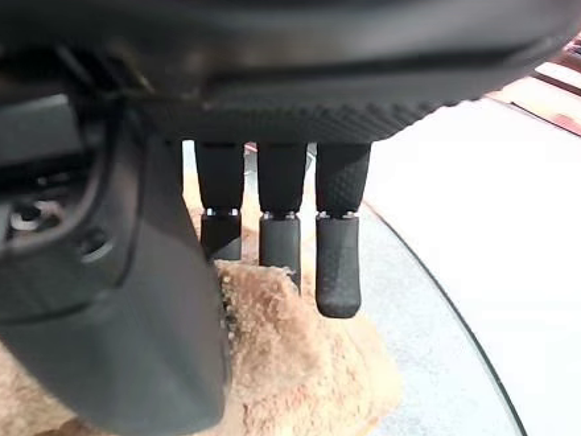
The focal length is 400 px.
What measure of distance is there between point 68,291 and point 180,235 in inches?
0.97

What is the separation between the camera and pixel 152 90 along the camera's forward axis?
0.060m

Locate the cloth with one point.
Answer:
(27, 411)

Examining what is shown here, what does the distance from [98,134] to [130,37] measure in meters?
0.016

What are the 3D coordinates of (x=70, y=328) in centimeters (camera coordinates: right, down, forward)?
(-3.6, 1.8, 6.1)

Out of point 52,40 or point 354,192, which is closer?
point 52,40

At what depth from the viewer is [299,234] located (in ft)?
0.463

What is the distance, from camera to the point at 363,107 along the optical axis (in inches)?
2.93

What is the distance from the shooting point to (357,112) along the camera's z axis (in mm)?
78

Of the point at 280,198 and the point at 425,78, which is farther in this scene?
the point at 280,198

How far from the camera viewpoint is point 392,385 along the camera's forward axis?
0.172 m

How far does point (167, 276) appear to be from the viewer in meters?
0.073

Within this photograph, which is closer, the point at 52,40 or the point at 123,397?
the point at 52,40

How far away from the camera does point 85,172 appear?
0.197ft

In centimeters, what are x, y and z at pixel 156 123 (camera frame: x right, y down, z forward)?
(-2.4, -1.7, 7.0)

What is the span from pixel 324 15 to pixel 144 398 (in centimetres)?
7.5

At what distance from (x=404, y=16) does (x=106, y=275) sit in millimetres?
55

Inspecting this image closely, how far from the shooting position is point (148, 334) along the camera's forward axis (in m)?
0.070
